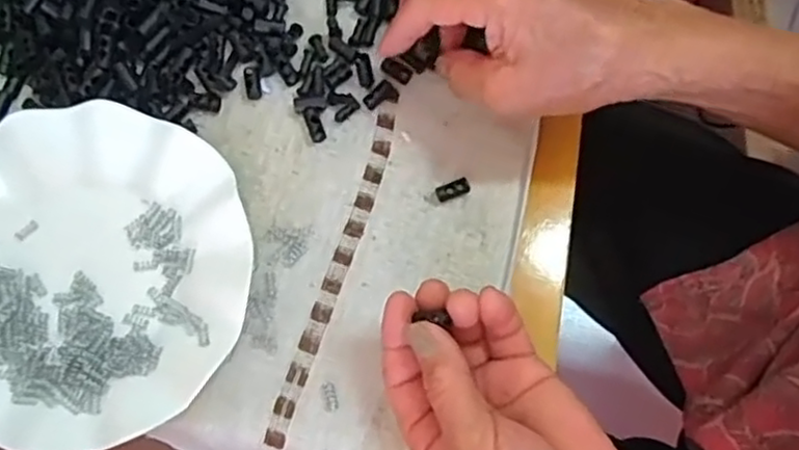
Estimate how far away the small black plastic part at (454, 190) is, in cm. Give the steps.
Opposite edges: (436, 197), (469, 183)
True size ≈ 2.0 cm
Apparent size = √((469 - 436)² + (197 - 183)²) = 36 px
Focal length ≈ 700 px
Depth = focal length × true size / apparent size = 700 × 2.0 / 36 = 38.9 cm
